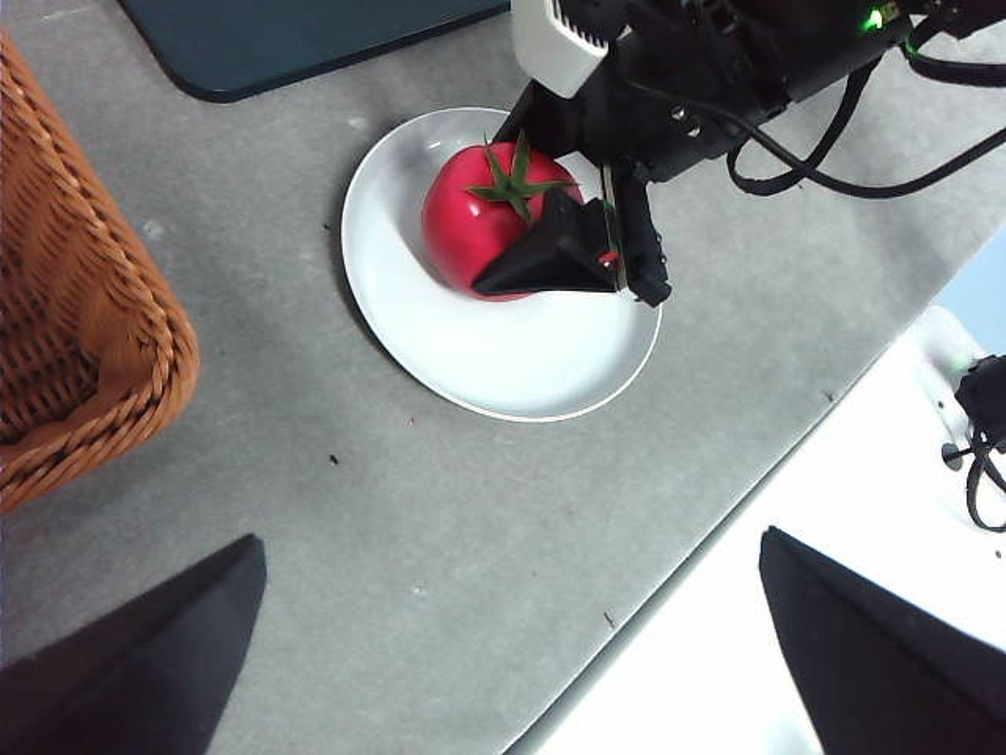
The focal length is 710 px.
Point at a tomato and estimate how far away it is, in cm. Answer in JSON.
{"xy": [480, 205], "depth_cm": 33.7}
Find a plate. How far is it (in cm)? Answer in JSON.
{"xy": [543, 357], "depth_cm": 39.3}
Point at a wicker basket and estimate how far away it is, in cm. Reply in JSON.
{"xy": [99, 354], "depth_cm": 29.2}
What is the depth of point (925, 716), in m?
0.079
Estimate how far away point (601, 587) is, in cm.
36.7
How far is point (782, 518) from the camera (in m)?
0.425
